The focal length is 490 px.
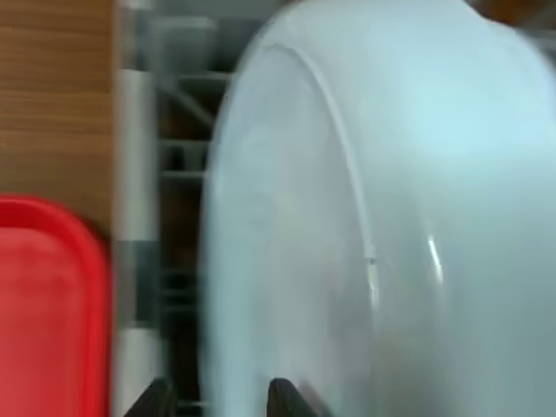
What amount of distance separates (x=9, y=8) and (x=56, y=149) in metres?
0.103

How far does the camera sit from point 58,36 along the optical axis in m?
0.289

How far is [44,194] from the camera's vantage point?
0.255 metres

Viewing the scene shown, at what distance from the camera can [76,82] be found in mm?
281

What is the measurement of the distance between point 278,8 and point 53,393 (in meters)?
0.218

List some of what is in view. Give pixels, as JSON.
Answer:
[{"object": "light blue plate", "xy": [422, 238]}]

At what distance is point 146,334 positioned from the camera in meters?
0.152

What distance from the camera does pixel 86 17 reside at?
298 mm

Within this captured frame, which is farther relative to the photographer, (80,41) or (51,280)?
(80,41)

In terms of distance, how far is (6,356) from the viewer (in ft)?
0.729

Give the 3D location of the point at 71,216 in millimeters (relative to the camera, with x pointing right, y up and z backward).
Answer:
(-105, -4, -239)

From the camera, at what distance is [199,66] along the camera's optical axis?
0.891 feet

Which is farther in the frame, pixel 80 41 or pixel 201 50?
pixel 80 41

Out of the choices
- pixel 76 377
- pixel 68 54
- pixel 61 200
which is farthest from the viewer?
pixel 68 54

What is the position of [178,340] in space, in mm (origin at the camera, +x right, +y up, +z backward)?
(-50, -67, -240)

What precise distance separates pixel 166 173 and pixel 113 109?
2.34 inches

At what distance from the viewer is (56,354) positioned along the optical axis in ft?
0.748

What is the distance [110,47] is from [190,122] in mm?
78
